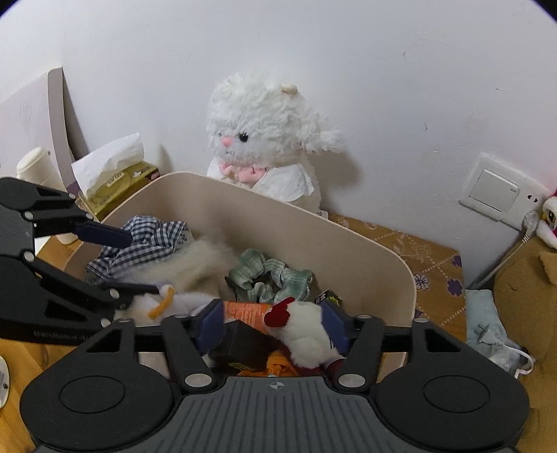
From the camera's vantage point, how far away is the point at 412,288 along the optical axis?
0.189 metres

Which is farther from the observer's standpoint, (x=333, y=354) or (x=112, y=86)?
(x=112, y=86)

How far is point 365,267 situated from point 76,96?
65.7 centimetres

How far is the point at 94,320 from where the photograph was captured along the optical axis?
0.373 feet

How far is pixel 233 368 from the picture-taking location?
200 mm

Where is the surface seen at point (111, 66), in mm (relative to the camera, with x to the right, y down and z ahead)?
(-298, -322, 316)

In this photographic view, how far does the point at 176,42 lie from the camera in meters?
0.270

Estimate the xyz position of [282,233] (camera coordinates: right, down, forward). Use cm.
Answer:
(0.7, -1.2, 27.4)

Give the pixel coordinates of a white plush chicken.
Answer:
(306,335)

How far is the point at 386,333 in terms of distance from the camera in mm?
83

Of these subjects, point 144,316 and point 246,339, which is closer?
point 144,316

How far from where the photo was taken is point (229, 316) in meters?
0.240

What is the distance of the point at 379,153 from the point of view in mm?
315

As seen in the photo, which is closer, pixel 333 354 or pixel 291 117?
pixel 333 354

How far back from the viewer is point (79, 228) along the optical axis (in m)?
0.162

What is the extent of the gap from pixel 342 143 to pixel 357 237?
0.110m

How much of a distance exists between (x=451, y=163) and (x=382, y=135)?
0.104 metres

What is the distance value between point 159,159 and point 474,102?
535 mm
